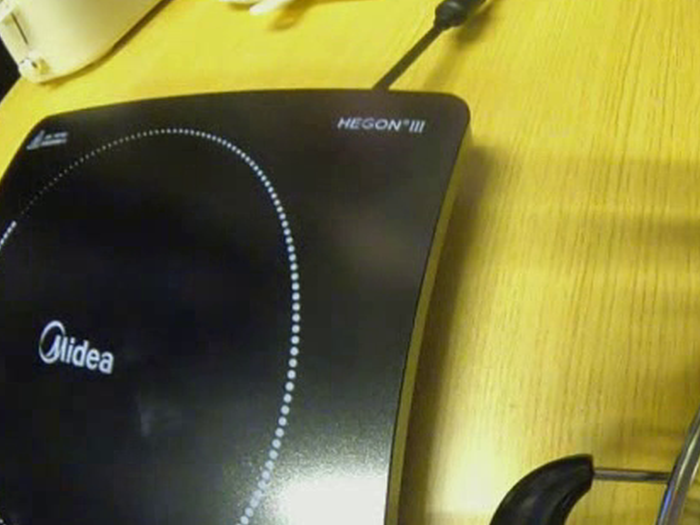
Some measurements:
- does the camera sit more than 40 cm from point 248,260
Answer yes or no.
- No.
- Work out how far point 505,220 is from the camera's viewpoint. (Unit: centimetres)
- About 22.7 cm.
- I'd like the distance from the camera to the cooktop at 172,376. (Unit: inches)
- About 7.4 in.
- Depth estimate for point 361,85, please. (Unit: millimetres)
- About 282 mm.
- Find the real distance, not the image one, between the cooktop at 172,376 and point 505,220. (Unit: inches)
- About 6.0 in.
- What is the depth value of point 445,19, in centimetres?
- About 26.0 cm.
